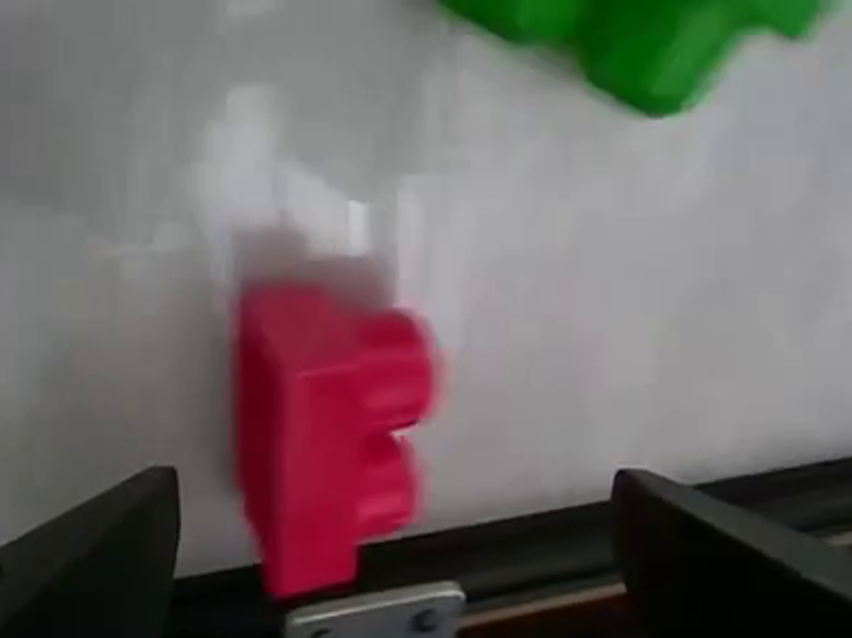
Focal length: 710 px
**What's the move from fingertips to the two-stud green block near (652, 44), per gripper axis? Report lengths in inches. Count right and down and forward as positive.**
1.6, -2.7, 1.1

**What's the distance to the red block near (334, 360) from the camera position? Report lengths in inches.**
4.9

**Where is the red block near (334, 360) vertically relative to where my hand is pointing, in the wrist camera image? Report lengths in inches. Use signs: + is down.**
-0.7

**What lateral offset do the fingertips have to make up to be aligned with the red block near (334, 360)? Report lengths in inches. Positive means right.**
-0.4

